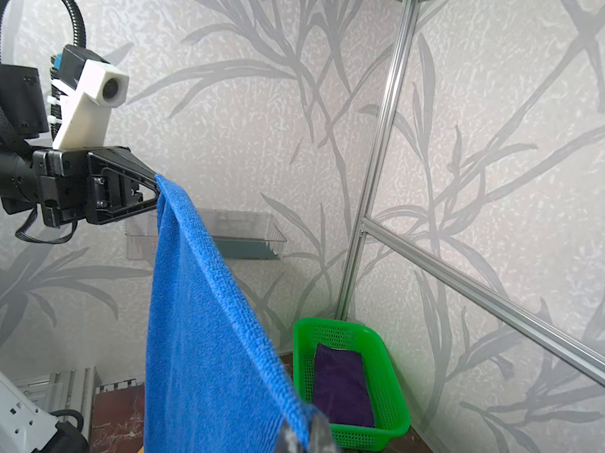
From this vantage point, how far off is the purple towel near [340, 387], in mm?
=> 845 mm
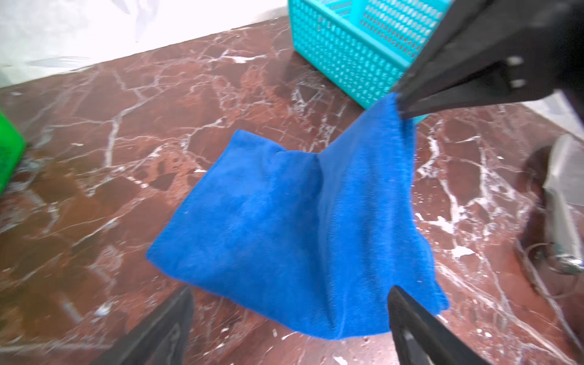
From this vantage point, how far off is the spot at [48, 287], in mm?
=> 188 mm
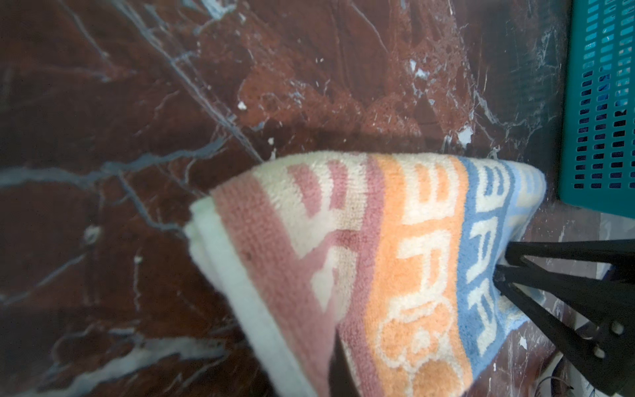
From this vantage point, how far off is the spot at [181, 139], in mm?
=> 74 mm
